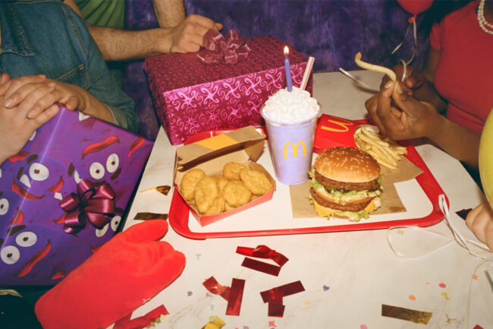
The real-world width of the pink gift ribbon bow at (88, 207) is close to 8.8 centimeters.
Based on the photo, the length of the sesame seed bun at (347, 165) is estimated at 9.5 centimeters.
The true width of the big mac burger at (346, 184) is 10.5 centimeters.
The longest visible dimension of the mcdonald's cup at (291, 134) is 14.1 centimeters.
